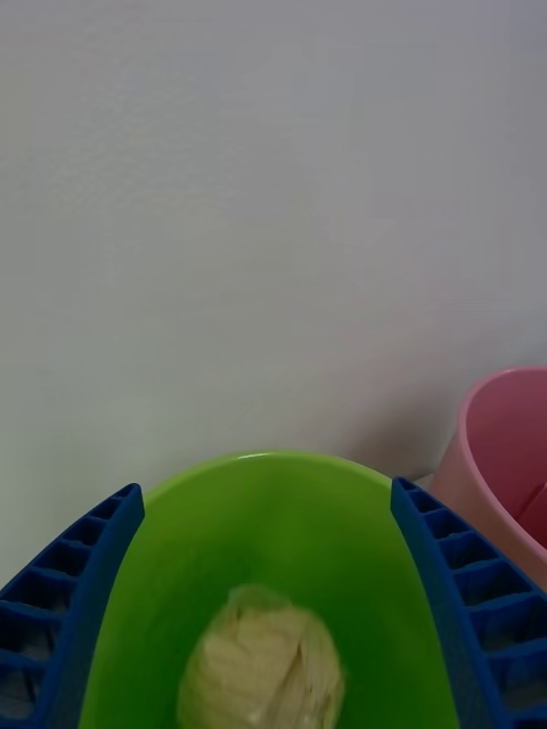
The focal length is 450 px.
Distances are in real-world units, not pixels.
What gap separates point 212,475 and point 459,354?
9.75 inches

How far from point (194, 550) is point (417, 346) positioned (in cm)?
21.9

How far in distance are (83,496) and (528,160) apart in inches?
14.04

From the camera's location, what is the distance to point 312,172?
0.227 metres

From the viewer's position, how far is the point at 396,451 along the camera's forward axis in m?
0.417

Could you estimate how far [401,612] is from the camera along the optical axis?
0.751 feet

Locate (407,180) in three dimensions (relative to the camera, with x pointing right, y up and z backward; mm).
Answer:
(77, 106, -252)

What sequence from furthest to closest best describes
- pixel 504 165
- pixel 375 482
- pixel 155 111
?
pixel 504 165 → pixel 375 482 → pixel 155 111

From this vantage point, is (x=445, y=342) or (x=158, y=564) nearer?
(x=158, y=564)

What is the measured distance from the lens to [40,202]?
0.192 meters

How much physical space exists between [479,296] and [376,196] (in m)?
0.141

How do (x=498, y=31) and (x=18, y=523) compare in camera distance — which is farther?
(x=18, y=523)

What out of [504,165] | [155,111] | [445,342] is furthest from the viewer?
[445,342]

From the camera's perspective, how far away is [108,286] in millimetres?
222

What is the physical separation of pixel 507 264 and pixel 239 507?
26.2cm

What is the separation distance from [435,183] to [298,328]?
117mm

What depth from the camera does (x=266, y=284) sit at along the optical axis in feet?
0.837

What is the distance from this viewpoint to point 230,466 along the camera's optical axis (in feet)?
0.748

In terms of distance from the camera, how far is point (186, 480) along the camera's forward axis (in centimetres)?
21.1

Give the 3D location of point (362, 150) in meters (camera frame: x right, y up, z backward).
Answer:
(0.047, 0.112, -0.231)

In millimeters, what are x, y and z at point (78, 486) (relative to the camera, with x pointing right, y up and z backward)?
(-124, -77, -284)

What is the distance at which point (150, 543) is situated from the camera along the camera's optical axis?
0.679 ft
